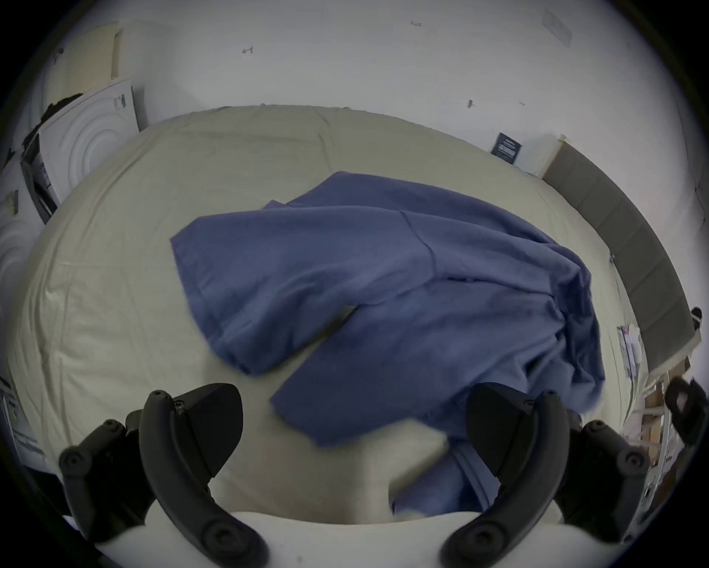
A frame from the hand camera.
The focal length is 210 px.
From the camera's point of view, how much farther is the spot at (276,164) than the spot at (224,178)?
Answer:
1.2 in
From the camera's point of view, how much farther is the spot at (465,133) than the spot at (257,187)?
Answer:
19.4 in
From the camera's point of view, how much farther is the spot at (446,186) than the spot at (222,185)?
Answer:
3.6 in
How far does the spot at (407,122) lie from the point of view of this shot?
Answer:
23.6 in
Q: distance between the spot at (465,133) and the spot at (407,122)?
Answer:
12.3 in
